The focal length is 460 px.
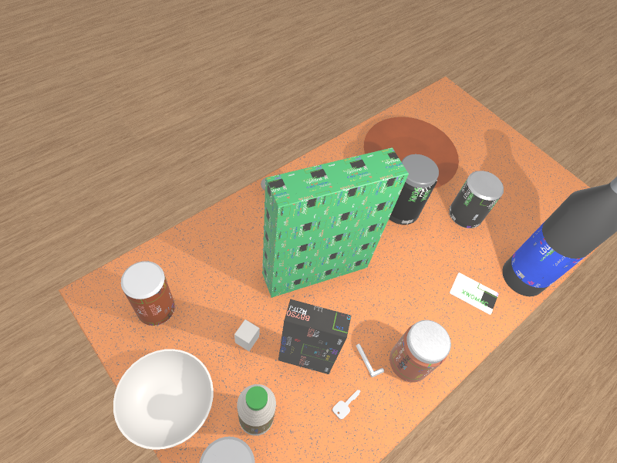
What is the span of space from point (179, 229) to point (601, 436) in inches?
56.27

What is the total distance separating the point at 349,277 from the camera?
900 mm

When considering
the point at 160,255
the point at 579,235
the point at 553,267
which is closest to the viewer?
the point at 579,235

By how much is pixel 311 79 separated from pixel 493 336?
164.9cm

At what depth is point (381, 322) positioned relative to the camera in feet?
2.809

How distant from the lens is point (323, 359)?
0.739 m

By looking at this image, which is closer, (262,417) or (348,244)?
(262,417)

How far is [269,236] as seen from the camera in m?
0.723

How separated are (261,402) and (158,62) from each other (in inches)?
76.11

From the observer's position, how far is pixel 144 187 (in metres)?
1.769

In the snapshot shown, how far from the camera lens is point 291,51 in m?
2.289

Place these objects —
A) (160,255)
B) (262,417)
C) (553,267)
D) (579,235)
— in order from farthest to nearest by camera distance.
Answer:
(160,255), (553,267), (579,235), (262,417)

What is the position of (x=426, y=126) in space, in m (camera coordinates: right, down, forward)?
(0.286, -0.255, 1.120)

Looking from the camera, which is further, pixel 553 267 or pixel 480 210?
pixel 480 210

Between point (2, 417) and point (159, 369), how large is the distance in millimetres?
876

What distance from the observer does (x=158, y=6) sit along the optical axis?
237.5 cm

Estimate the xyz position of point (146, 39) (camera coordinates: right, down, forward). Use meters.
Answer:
(-0.778, -0.923, 2.228)

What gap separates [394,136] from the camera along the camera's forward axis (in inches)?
43.70

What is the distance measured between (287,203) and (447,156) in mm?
597

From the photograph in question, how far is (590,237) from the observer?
2.402 feet

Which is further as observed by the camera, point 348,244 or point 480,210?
point 480,210

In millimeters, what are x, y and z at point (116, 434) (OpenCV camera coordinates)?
(-542, 573, 1309)

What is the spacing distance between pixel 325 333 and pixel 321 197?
190mm
